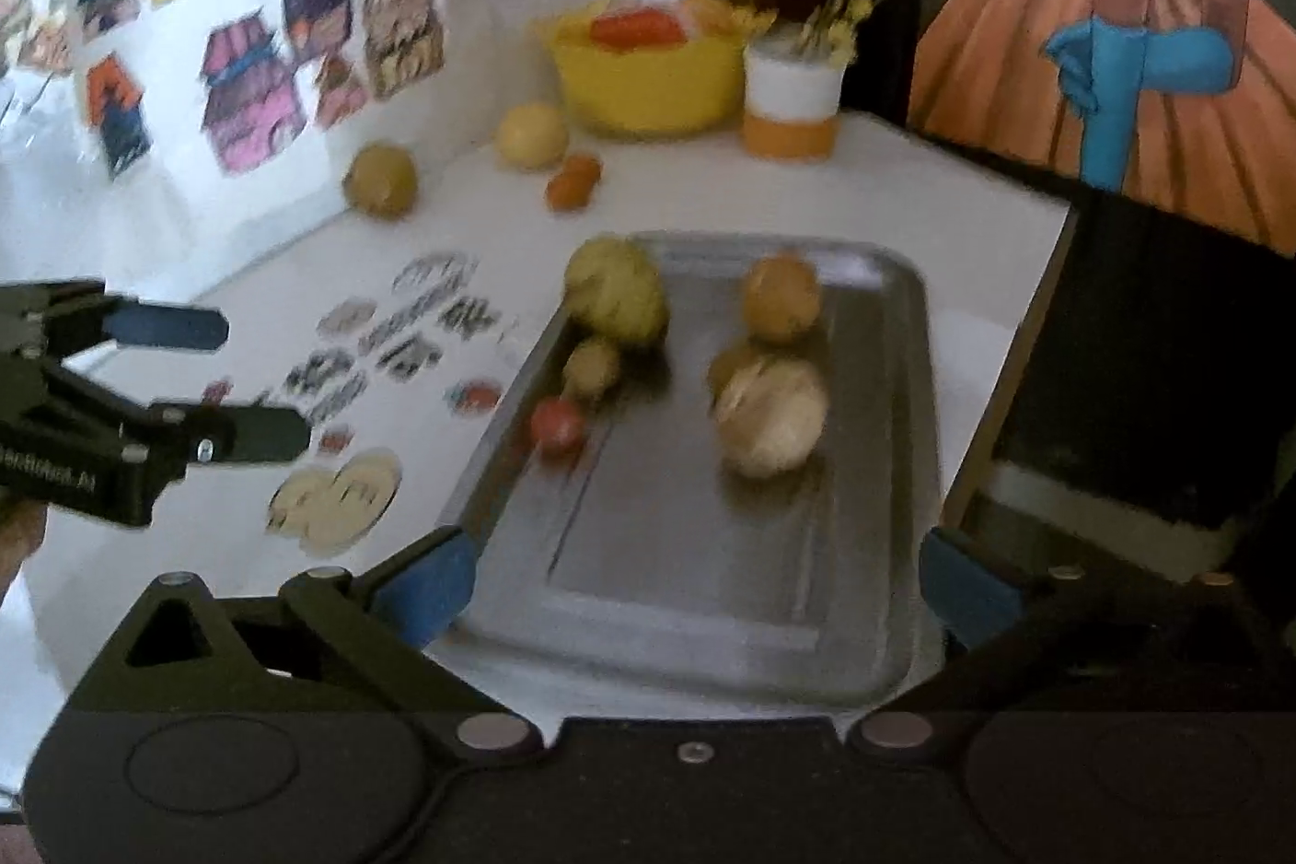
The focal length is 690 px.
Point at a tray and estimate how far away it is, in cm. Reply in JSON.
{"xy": [634, 566], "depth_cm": 26.9}
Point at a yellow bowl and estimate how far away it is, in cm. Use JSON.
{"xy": [690, 87], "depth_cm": 54.0}
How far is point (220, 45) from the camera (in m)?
0.344
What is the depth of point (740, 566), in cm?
26.7
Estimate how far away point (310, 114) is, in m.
0.427
